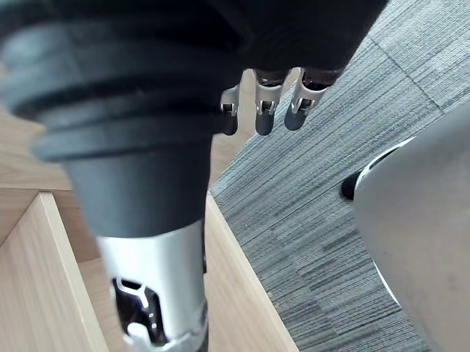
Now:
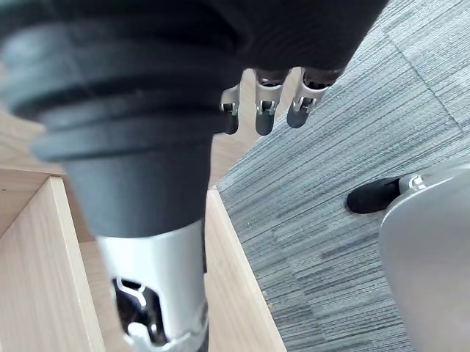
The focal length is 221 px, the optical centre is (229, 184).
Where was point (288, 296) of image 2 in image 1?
[294, 294]
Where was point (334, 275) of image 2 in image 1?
[337, 267]
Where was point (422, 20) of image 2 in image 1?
[394, 13]
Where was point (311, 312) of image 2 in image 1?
[318, 307]
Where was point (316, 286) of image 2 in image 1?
[321, 280]
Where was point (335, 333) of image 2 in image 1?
[346, 325]
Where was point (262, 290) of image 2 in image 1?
[267, 291]
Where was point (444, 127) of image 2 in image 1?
[426, 110]
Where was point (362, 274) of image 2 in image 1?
[365, 263]
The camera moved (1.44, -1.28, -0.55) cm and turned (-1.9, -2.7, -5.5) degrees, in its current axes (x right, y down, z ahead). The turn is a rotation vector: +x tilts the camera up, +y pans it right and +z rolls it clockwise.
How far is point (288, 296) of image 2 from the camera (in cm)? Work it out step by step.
Same point in image 1: (294, 294)
Lens distortion: small
With the camera's turn undone = (294, 294) rotated by (1.9, 2.7, 5.5) degrees = (294, 293)
Disparity in x = 294 - 288 = 6 px, too small to triangulate
Estimated depth: about 61.0 cm
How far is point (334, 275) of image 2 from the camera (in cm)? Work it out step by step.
Same point in image 1: (337, 267)
Lens distortion: small
With the camera's turn undone = (337, 267) rotated by (1.9, 2.7, 5.5) degrees = (340, 271)
Disparity in x = 340 - 334 = 6 px, too small to triangulate
Estimated depth: about 55.6 cm
